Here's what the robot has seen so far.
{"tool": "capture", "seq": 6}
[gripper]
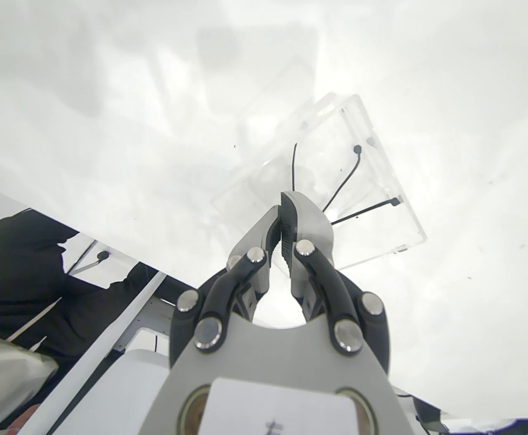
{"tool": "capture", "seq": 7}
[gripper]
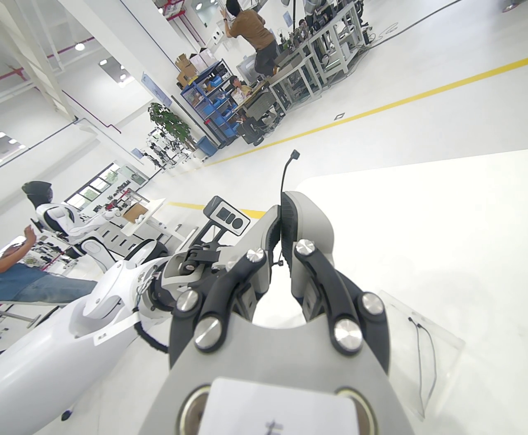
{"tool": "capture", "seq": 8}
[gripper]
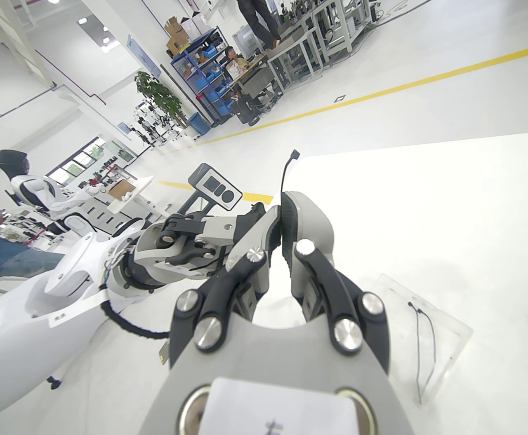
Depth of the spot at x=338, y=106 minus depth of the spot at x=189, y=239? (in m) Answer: 2.086 metres
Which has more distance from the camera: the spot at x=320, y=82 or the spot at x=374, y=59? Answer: The spot at x=320, y=82
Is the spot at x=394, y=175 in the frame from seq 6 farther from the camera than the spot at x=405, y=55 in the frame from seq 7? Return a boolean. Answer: False
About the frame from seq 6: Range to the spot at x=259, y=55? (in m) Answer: 0.103 metres
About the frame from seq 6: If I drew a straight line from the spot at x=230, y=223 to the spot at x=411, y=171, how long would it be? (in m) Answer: 0.150 metres
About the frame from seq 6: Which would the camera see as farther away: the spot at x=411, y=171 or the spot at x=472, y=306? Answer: The spot at x=472, y=306
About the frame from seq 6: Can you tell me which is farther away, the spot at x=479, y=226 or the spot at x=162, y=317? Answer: The spot at x=162, y=317
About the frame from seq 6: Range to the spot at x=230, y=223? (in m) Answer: 0.171 metres
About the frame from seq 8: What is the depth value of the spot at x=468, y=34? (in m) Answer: 1.793 metres
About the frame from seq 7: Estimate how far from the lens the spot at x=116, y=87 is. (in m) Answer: 5.404 metres
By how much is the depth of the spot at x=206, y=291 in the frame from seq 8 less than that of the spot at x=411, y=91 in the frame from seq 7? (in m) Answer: 1.804 metres
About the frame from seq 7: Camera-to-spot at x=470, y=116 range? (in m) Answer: 1.273 metres
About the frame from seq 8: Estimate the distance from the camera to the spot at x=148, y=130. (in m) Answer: 5.656 metres
